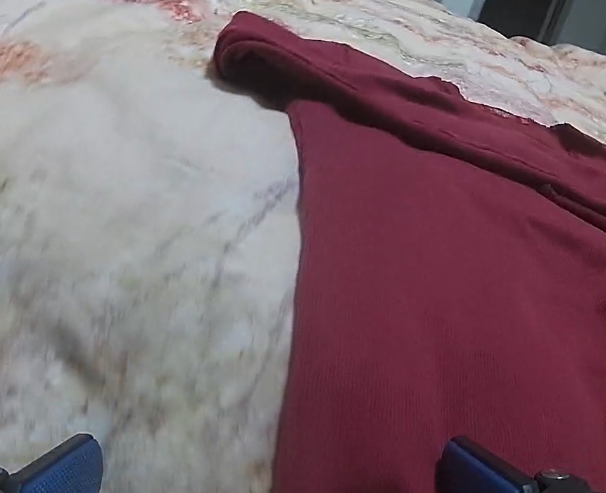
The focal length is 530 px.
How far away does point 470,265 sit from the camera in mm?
203

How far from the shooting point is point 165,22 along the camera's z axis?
422 mm

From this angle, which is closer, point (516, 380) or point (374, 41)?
point (516, 380)

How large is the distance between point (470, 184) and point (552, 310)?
10.0cm

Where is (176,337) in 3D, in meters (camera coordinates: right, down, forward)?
(-0.038, 0.027, 0.155)

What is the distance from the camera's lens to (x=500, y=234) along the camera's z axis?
0.782 feet

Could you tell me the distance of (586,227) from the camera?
0.961 feet

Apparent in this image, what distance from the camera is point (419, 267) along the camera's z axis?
0.189 m

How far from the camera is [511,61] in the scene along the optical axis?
3.191 feet

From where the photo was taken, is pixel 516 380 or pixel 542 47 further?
pixel 542 47

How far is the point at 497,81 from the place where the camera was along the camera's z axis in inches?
26.64

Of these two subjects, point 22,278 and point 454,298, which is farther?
point 454,298

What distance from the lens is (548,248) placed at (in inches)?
9.81

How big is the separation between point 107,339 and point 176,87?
0.571 feet

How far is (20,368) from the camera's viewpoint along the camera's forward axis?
142 mm

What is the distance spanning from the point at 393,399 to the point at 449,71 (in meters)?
0.550

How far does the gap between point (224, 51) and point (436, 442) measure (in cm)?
26.0

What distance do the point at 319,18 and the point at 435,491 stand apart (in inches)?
23.36

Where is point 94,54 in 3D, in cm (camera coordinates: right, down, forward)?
(-13.2, -12.9, 30.9)

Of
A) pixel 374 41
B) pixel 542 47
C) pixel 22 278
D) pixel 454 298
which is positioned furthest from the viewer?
pixel 542 47

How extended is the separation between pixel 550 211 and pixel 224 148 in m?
0.195

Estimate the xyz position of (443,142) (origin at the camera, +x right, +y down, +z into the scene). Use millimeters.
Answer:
(88, -66, 318)

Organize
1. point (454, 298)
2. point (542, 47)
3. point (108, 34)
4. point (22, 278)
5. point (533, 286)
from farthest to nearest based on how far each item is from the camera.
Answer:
point (542, 47)
point (108, 34)
point (533, 286)
point (454, 298)
point (22, 278)
